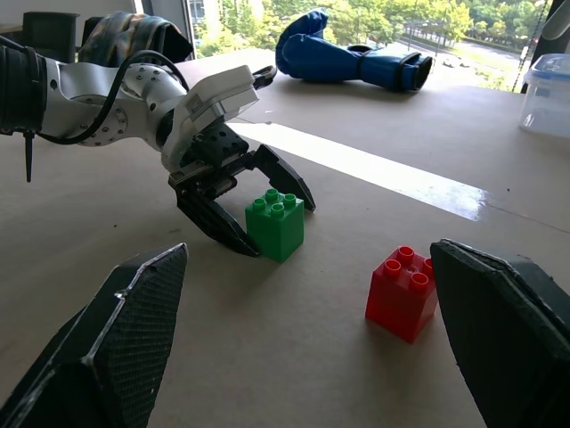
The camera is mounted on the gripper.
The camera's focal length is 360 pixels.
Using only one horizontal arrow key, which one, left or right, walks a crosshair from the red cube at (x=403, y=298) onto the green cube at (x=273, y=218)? left
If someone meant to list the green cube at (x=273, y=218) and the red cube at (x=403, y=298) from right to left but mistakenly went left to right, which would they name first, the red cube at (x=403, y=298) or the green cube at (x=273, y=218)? the green cube
